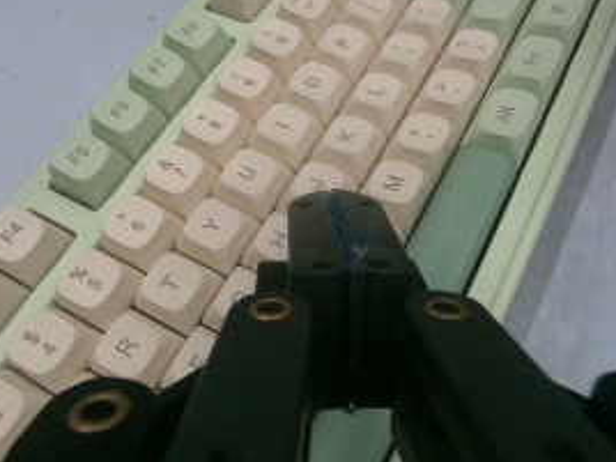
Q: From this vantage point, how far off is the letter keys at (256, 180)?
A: around 14 centimetres
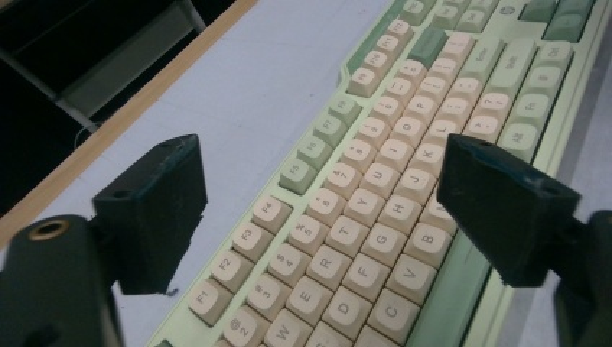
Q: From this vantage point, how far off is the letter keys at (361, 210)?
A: around 17 centimetres
